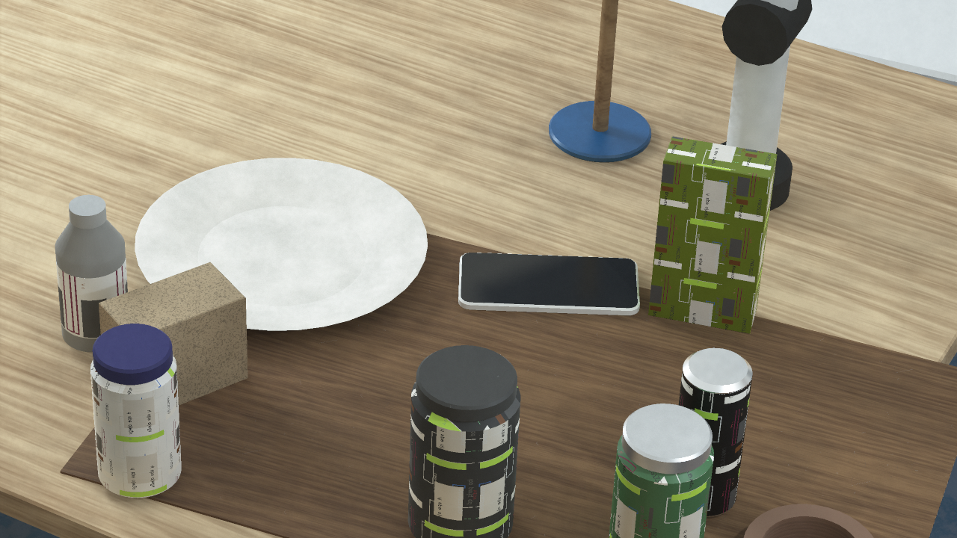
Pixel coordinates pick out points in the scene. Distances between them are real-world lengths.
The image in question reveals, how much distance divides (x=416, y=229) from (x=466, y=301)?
3.96 inches

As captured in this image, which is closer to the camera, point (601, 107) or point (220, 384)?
point (220, 384)

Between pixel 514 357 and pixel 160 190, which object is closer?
pixel 514 357

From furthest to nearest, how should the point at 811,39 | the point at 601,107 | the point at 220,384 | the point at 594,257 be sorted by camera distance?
the point at 811,39, the point at 601,107, the point at 594,257, the point at 220,384

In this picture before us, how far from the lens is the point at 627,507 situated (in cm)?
184.7

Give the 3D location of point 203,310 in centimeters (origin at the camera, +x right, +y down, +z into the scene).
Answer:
(-22.0, 3.3, 199.8)

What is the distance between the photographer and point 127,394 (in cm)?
187.3

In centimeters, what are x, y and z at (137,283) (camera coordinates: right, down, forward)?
(-29.6, 1.3, 216.8)

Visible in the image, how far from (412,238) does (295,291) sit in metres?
0.119

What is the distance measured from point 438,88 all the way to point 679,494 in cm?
72.4

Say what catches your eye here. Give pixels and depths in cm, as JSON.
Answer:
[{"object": "box", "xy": [191, 326], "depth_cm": 199.5}, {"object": "phone", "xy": [549, 284], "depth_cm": 217.1}]

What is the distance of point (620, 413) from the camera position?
204.8 centimetres

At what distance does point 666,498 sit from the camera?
1826mm

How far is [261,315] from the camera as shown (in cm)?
211.5

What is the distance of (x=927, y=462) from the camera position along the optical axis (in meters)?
2.012

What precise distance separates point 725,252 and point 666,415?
284 mm

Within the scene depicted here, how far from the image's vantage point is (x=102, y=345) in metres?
1.886

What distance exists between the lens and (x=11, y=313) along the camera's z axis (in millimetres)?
2128
